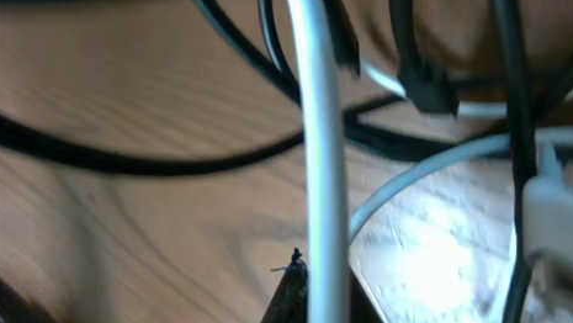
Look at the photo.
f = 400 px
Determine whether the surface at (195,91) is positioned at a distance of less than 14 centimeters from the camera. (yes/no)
no
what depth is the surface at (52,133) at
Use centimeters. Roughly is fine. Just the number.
31
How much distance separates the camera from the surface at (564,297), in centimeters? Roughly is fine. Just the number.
12
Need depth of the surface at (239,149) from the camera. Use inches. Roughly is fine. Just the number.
8
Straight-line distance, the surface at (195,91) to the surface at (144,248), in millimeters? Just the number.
115
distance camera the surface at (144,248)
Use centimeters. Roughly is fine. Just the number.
26
